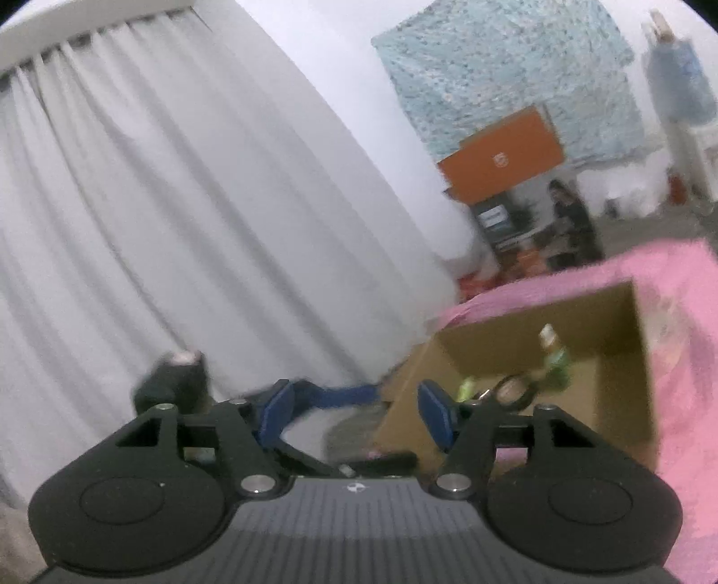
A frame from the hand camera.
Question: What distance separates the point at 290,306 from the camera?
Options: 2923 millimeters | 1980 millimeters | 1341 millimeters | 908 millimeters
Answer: 1341 millimeters

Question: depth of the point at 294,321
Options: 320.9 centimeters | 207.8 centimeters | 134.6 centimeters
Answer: 134.6 centimeters

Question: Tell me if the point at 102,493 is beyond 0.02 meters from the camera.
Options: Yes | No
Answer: Yes

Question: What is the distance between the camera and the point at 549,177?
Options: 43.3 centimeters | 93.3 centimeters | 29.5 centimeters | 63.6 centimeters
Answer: 93.3 centimeters

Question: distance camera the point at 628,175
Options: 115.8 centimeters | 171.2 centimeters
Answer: 115.8 centimeters

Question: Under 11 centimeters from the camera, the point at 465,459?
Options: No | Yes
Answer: Yes

